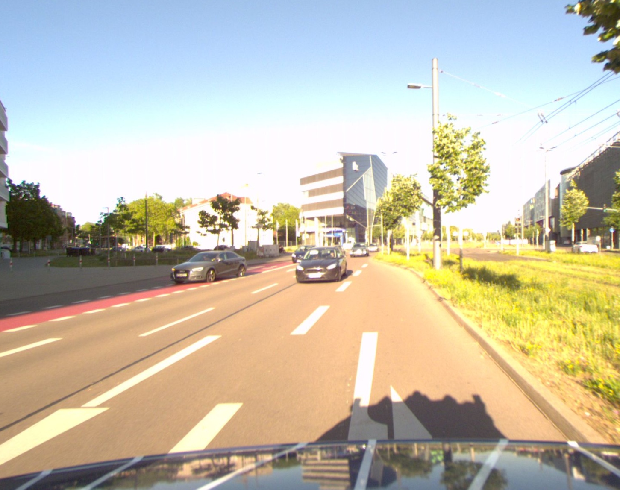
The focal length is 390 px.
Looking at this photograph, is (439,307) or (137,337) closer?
(137,337)

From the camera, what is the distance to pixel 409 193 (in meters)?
25.1

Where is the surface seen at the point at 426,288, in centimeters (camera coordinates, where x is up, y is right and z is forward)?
(-138, 382, 1190)

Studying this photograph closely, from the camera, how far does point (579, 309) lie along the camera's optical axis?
7.26m

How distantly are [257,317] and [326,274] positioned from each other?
19.8 feet

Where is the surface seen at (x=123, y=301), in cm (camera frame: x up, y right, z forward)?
(-185, -590, 1406)

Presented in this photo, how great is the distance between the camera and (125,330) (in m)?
9.00

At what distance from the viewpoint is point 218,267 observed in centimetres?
1887

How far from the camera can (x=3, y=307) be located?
46.7 feet

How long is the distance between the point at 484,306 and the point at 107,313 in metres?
9.82

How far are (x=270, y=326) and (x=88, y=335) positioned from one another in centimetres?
357

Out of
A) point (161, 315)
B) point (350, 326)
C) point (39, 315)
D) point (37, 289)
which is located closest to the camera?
point (350, 326)

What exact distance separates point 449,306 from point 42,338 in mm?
8420

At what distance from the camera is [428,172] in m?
14.4

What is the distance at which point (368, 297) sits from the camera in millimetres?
11514

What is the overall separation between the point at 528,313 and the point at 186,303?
9.68m

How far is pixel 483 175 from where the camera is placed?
13.0 metres

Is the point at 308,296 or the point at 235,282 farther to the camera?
the point at 235,282

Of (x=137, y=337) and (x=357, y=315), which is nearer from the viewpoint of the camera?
(x=137, y=337)

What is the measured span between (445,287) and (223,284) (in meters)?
10.6

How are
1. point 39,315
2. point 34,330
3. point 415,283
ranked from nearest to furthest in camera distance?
point 34,330
point 39,315
point 415,283

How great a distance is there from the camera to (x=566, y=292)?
34.5ft

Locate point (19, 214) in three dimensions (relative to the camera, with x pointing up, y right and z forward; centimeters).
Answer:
(448, -4154, 6559)
